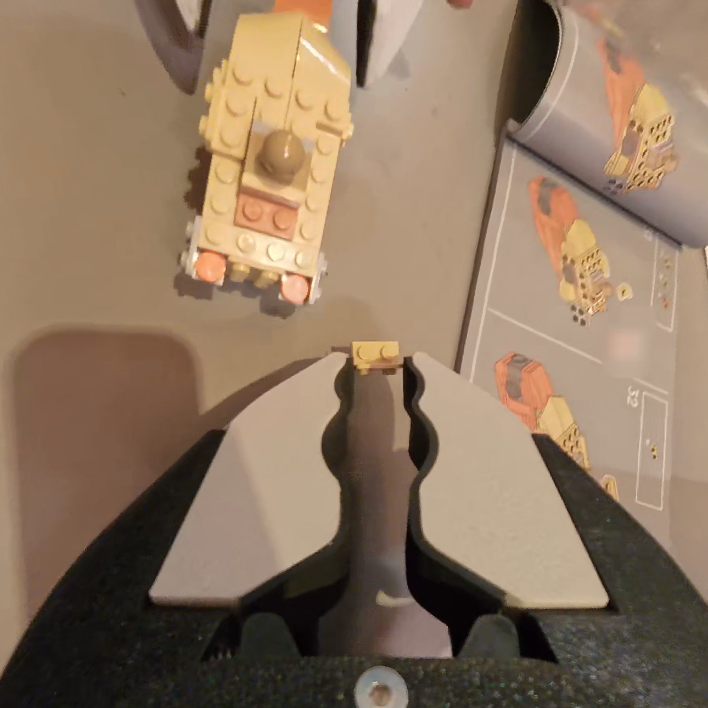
depth of point (240, 626)
I need it in cm. Just the number.
6
Distance of point (692, 335) from the lens in cm? Just the number.
24
Kindly provide the distance between point (281, 443) and point (692, 335). I need it in cm. Just the number.
26
How far apart are point (381, 186) and point (118, 466) in real space, point to point in cm? Just the number.
14
I need to know if point (593, 546) is closer than 3.3 cm to the camera. (Y/N)
N.
How far into the scene is point (381, 186), counting from the camera in cm? Just the number.
19
distance from camera to point (366, 183) in cm? Just the number.
19
